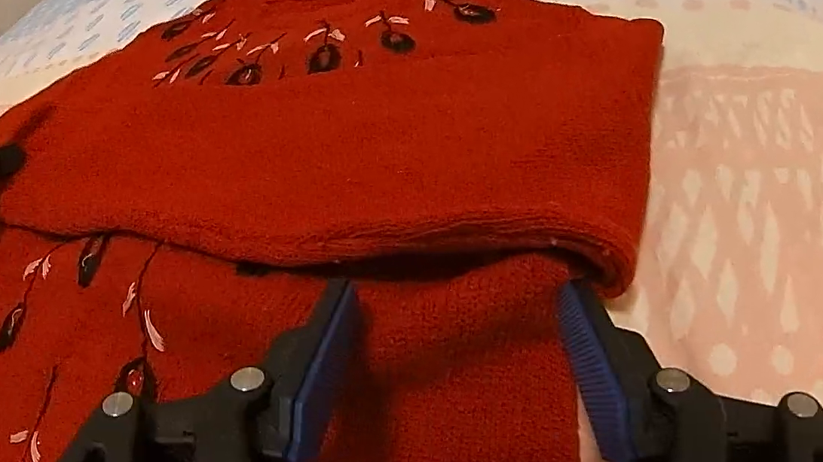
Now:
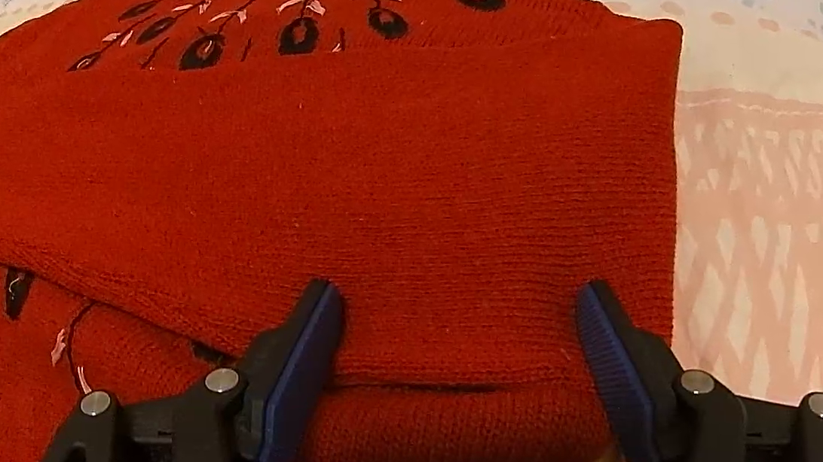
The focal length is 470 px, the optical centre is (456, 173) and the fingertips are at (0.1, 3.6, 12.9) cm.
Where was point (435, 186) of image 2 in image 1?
[442, 163]
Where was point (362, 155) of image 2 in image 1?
[380, 142]
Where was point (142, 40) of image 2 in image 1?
[189, 75]
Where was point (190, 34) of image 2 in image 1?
[231, 66]
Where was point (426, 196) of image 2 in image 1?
[431, 166]
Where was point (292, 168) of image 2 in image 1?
[326, 156]
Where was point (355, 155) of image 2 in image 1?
[374, 142]
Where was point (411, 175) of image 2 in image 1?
[419, 153]
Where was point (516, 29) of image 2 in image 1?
[506, 37]
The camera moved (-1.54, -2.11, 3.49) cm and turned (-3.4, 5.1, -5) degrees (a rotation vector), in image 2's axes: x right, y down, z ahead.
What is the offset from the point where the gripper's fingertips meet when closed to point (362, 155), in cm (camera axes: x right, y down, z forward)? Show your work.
Match in image 1: (380, 142)
Lens distortion: small
Without the rotation = (380, 142) rotated by (3.4, -5.1, 5) degrees = (340, 104)
Shift in y = 104 − 155 = -51 px
Pixels from centre = 104 − 173 = -69 px
Depth = (focal length × move down − pixels from centre × move ahead) ÷ shift = (470 × (-2.11) − (-69) × 3.49) ÷ (-51) = (-991.7 − (-240.81)) ÷ (-51) = -750.89 ÷ (-51) = 14.7 cm
Right of the camera = (x − centre x) × depth ÷ focal length = (362 − 456) × 14.7 ÷ 470 = -2.9 cm
Down from the camera = (y − centre y) × depth ÷ focal length = (155 − 173) × 14.7 ÷ 470 = -0.6 cm
Offset = (right, down, depth) − fingertips = (-2.9, -0.6, 14.7) − (0.1, 3.6, 12.9) = (-3.0, -4.2, 1.8) cm
Between the fingers? no
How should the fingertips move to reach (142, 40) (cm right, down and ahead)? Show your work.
Match in image 1: (189, 75)
Lens distortion: too large to triangulate
Depth by eye ≈ 20.2 cm
Right of the camera ≈ -16.8 cm
Down from the camera ≈ -7.1 cm
Offset = (right, down, depth) − fingertips = (-16.8, -7.1, 20.2) − (0.1, 3.6, 12.9) = (-16.9, -10.7, 7.3) cm
Between the fingers? no
